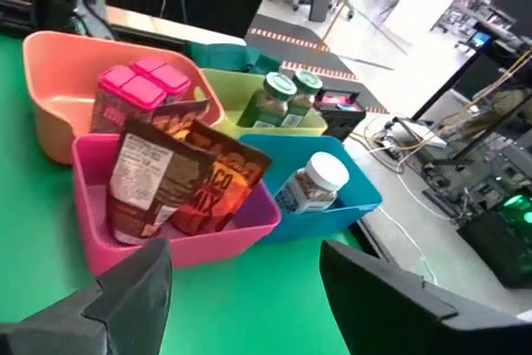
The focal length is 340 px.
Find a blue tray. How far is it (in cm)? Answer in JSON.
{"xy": [291, 149], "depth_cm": 47.8}
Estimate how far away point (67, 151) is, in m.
0.343
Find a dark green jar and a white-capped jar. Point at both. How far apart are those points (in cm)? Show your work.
Dark green jar: at (266, 110), depth ≈ 46.4 cm
White-capped jar: at (308, 194), depth ≈ 36.8 cm
Gap in the image plane ≈ 11.7 cm
Depth gap = 46.4 - 36.8 = 9.6 cm
Distance = sqrt(gap in the image plane^2 + depth gap^2) = sqrt(11.7^2 + 9.6^2) = 15.1 cm
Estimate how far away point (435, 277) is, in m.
1.933
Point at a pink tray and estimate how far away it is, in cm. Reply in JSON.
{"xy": [204, 248], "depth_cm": 31.9}
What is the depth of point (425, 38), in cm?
482.0
